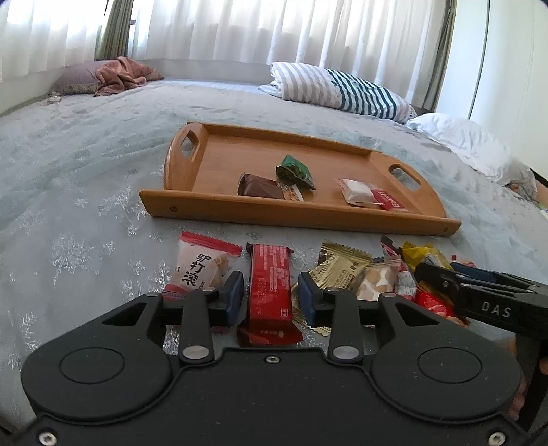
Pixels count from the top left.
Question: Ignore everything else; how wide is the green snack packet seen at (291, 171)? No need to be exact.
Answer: Best guess: 0.04 m.

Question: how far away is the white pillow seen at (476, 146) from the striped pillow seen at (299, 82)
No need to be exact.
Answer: Straight line: 0.94 m.

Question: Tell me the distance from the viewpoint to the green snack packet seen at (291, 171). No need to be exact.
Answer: The green snack packet seen at (291, 171) sits about 0.29 m away.

